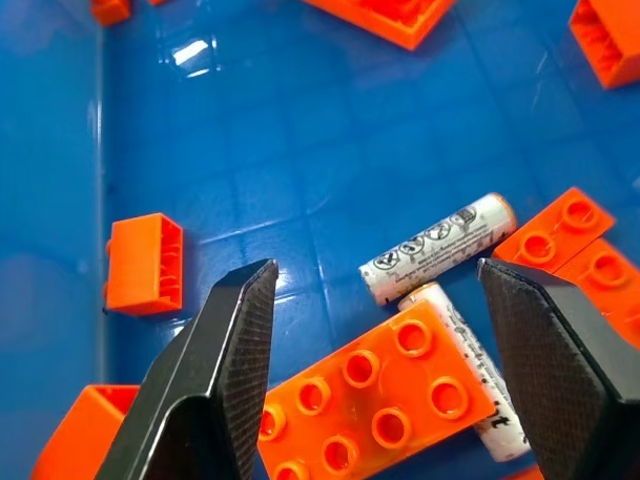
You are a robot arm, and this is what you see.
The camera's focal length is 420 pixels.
Find the depth of the eight-stud orange brick near (370, 411).
[a] 18.8 cm [b] 10.4 cm
[b]
quick q: the spot at (76, 9) under 10 cm from the cam?
[a] Yes [b] No
[b]
What is the depth value of the spot at (124, 266)?
[a] 47.1 cm [b] 14.2 cm [c] 86.0 cm [d] 25.9 cm
[b]
Please report the distance between the lens and the spot at (86, 451).
[a] 9.8 cm [b] 14.4 cm
[a]
Which has the lower depth value, the spot at (255, 370) or the spot at (421, 150)?
[a] the spot at (421, 150) [b] the spot at (255, 370)
[b]
